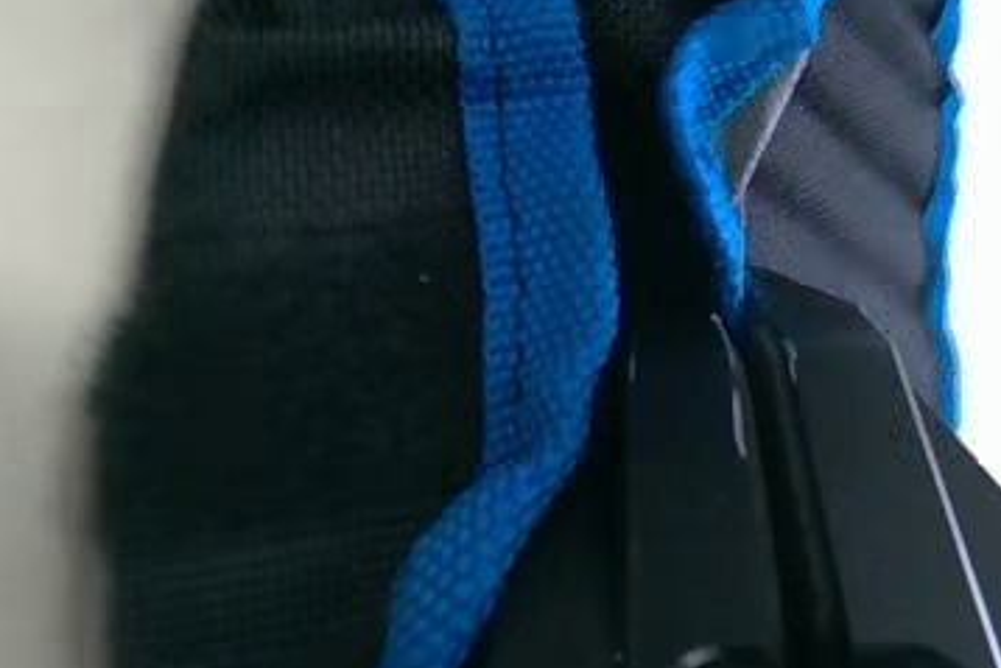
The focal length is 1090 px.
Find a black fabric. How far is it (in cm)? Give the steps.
Position in the image: (306, 289)
Edge pixels: (157, 174), (462, 174)
Span in the image = 462 - 157 = 305 px
Real span: about 2.6 cm
Depth = focal length * real span / span in the image = 1090 * 2.6 / 305 = 9.3 cm
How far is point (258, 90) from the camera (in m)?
0.093
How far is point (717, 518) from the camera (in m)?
0.061
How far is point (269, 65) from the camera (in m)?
0.094
